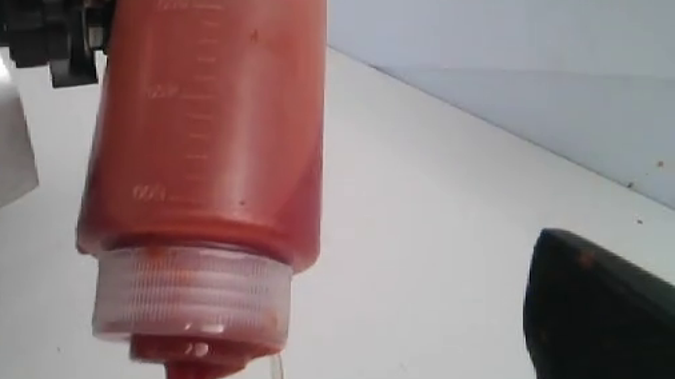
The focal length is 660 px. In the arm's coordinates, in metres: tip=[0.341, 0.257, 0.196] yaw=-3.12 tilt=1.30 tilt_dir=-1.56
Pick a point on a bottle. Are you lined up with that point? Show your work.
Bottle: pixel (215, 88)
Going straight down, the gripper lands at: (251, 362)
Error right in the image: about -0.010 m
Error up in the image: about 0.048 m
Image right, in the arm's axes = (cos(yaw), sin(yaw)) = (cos(-3.12), sin(-3.12)) = (-1.000, -0.022)
Image up, in the arm's axes = (-sin(yaw), cos(yaw)) = (0.022, -1.000)
Move = error right * image right + error up * image up = -0.010 * (-1.000, -0.022) + 0.048 * (0.022, -1.000) = (0.011, -0.048) m
New position = tip + move = (0.341, 0.257) + (0.011, -0.048) = (0.352, 0.209) m
Distance to move = sqrt(0.011^2 + (-0.048)^2) = 0.049 m
Lined up (within 0.02 m)? 0.049 >= 0.02, so no
